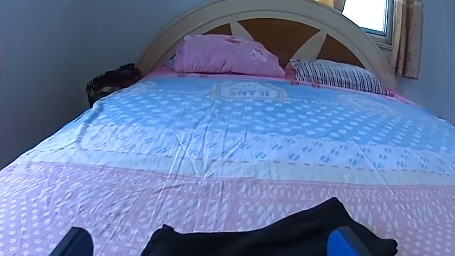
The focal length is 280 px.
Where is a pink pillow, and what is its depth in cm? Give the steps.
Pixel: (226, 54)
Edges: (175, 53), (277, 57)
Span in pixels = sqrt((277 - 175)^2 + (57 - 53)^2) = 102 px
True span ≈ 58.3 cm
Distance = focal length * true span / span in pixels = 280 * 58.3 / 102 = 160.0 cm
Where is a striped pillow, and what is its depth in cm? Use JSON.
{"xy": [337, 73], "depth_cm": 155.2}
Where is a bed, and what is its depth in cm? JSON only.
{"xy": [263, 165], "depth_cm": 56.3}
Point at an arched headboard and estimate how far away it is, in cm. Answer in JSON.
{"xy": [263, 17], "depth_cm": 174.0}
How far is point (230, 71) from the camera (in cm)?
147.0
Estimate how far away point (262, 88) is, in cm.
124.4
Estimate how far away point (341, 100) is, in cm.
117.4
